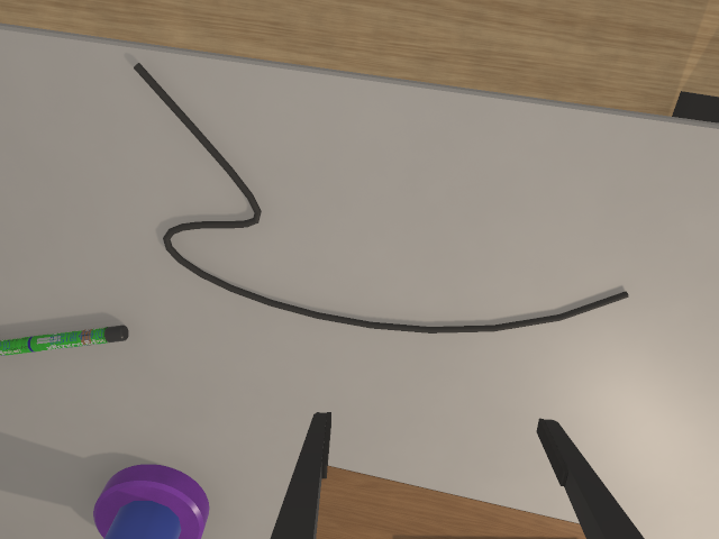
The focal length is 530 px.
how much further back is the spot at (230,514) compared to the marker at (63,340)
Roughly 3.3 inches farther from the camera.

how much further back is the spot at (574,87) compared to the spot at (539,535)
Roughly 26.0 inches farther from the camera.

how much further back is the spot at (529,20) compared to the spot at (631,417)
Roughly 25.9 inches farther from the camera.

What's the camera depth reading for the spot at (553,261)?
About 14.3 inches from the camera.

